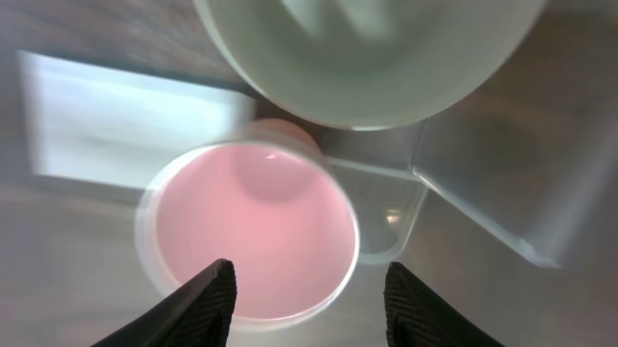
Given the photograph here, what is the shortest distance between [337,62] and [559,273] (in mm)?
240

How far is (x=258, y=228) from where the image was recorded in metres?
0.188

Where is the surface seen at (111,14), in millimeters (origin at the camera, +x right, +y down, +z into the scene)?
(-103, -84, 165)

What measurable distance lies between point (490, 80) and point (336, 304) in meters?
0.190

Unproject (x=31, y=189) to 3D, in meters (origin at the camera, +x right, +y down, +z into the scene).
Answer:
(-0.178, 0.011, 0.200)

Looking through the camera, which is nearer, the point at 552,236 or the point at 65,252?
the point at 552,236

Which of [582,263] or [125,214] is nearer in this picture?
[125,214]

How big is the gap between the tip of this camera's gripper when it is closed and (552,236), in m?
0.091

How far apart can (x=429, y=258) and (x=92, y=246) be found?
9.55 inches

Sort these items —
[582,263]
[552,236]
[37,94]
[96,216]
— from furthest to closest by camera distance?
[582,263] > [96,216] > [37,94] > [552,236]

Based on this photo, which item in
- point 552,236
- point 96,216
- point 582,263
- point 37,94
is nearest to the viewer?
point 552,236

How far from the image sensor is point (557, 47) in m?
0.180

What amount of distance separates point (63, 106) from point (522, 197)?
299 millimetres

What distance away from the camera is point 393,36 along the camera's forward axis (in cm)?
16.1

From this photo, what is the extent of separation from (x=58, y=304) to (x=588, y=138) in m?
0.394

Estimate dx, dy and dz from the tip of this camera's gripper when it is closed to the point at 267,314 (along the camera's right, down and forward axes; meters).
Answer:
(-0.017, 0.031, 0.050)

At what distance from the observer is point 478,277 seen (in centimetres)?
24.0

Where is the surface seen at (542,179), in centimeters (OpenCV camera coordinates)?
(16.0, 0.5, 21.1)

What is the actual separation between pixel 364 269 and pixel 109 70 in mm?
210

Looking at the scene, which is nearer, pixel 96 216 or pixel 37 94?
pixel 37 94

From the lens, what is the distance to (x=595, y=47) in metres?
0.180

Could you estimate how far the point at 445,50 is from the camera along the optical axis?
5.38 inches

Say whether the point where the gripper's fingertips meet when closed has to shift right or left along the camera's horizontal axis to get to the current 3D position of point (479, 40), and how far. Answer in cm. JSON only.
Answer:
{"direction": "right", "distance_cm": 6.8}

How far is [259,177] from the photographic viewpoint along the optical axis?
0.651 feet

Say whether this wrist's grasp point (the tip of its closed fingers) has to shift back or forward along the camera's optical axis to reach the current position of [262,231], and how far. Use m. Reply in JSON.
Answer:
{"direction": "forward", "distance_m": 0.092}

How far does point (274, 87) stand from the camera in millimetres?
120

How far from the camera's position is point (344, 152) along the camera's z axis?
199 millimetres
